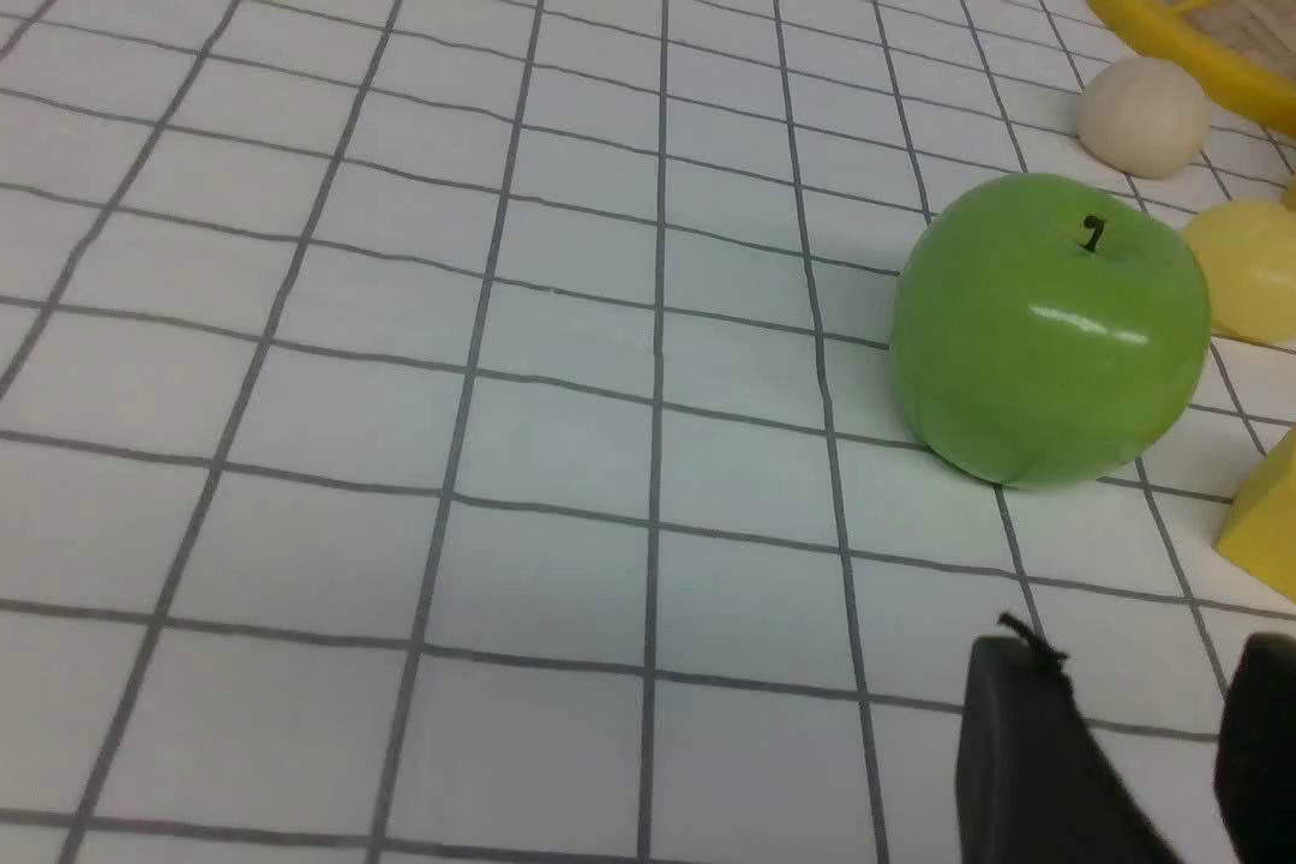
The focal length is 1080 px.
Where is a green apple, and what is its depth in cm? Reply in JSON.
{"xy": [1050, 307], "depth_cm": 24.3}
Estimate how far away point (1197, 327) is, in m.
0.255
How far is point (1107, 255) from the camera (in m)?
0.253
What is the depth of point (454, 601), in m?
0.217
